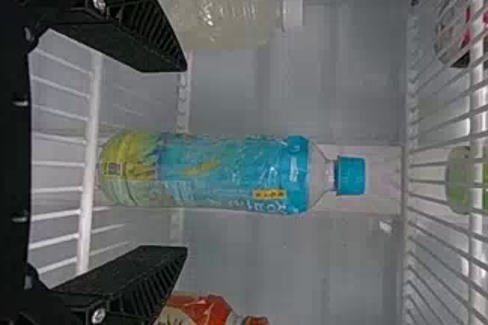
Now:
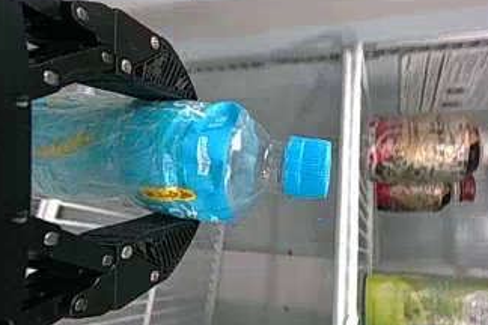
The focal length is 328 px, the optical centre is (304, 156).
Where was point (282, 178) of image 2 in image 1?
moved
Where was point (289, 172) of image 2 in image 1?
moved
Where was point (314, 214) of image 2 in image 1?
[321, 87]
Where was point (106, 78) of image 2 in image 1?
moved
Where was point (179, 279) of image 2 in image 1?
hidden
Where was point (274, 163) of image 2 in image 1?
moved
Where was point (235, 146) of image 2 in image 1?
moved
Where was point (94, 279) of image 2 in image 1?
on the gripper
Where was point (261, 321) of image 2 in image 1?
[251, 231]
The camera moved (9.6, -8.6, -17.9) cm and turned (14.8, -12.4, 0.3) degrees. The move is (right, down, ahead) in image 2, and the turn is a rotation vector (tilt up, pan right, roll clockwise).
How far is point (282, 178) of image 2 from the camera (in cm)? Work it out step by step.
In image 1: it moved, so can't triangulate
Depth by eye: about 17.6 cm
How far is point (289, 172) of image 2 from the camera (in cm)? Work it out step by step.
In image 1: it moved, so can't triangulate
Depth by eye: about 17.1 cm
